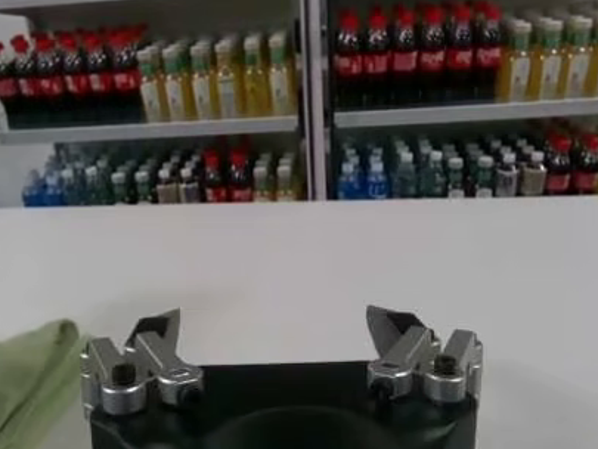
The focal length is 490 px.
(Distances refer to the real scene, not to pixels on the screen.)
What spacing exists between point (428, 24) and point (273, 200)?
0.615 meters

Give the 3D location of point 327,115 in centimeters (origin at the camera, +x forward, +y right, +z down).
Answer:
(125.0, 7.0, -27.2)

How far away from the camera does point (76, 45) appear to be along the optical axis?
135.3 centimetres

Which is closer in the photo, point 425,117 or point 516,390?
point 516,390

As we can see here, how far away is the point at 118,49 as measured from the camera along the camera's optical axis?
4.362ft

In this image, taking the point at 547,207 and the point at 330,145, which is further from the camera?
the point at 330,145

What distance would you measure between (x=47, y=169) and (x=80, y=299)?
1.333 m

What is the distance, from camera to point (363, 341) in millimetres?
343

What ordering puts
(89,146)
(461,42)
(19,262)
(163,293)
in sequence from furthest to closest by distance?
(89,146), (461,42), (19,262), (163,293)

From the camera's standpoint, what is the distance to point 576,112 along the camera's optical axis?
1.278 metres

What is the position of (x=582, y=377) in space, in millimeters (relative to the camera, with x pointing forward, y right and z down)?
(301, 175, 94)

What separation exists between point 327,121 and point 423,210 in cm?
75.4

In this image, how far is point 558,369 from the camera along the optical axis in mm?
308

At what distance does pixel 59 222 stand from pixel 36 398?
307 millimetres

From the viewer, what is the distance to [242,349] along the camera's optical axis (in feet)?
1.124

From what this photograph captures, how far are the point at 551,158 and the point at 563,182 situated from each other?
73mm

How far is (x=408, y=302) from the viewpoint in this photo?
0.385 metres

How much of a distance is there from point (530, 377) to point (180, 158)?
4.556ft

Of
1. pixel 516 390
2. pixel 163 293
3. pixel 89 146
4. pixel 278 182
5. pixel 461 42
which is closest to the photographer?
pixel 516 390

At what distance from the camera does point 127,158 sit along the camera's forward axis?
5.221 feet

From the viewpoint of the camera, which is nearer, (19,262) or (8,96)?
(19,262)

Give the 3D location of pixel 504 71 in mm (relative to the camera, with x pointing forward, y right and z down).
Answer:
(1284, 526, -390)

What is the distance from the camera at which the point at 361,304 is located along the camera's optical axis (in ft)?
1.265
